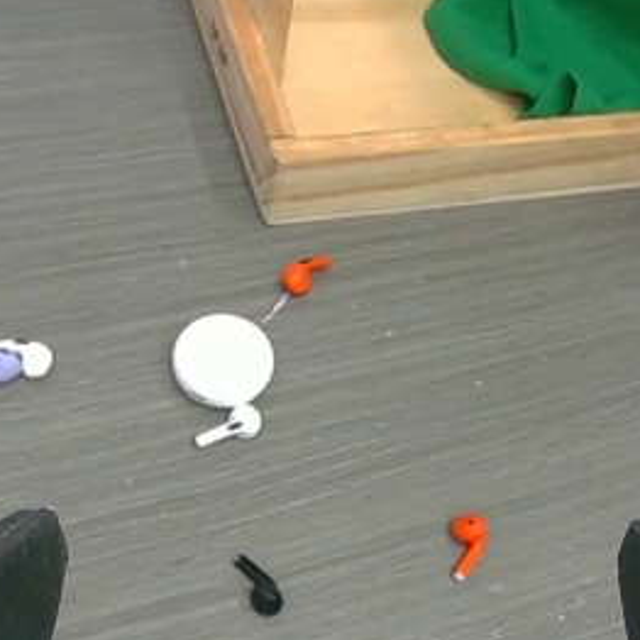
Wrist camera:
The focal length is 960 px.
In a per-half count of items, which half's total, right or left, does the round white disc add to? Left.
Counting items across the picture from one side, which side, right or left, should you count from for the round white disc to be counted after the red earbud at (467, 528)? Right.
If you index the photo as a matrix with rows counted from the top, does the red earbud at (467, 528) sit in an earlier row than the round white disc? No.
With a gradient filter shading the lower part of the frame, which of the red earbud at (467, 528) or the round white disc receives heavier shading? The red earbud.
